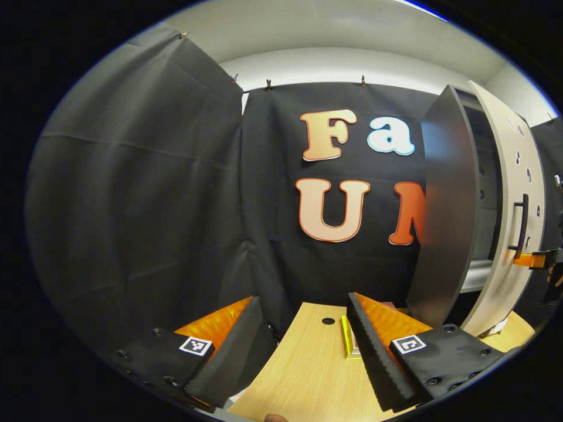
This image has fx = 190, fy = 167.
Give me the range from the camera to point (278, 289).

95.9 cm

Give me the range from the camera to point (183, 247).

53.9 cm

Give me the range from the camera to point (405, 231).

68.5 cm

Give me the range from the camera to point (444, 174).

39.2 cm

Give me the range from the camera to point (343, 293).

81.7 cm

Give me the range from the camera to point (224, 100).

71.8 cm

